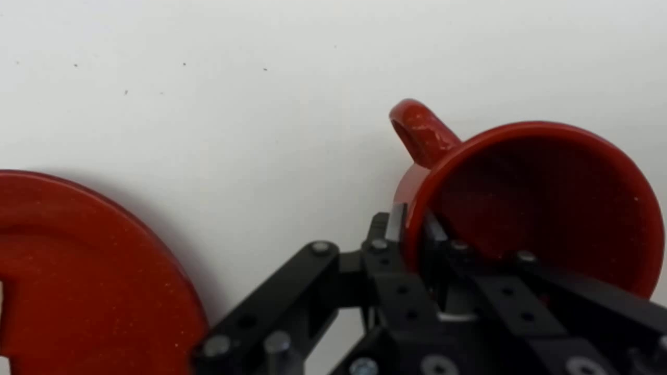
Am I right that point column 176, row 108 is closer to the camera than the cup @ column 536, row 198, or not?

no

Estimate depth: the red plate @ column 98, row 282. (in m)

0.25 metres

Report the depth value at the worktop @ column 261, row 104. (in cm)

25 centimetres

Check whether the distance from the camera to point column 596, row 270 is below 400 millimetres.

yes

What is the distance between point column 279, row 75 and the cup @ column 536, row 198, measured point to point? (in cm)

17 centimetres

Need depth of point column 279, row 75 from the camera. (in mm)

245 millimetres

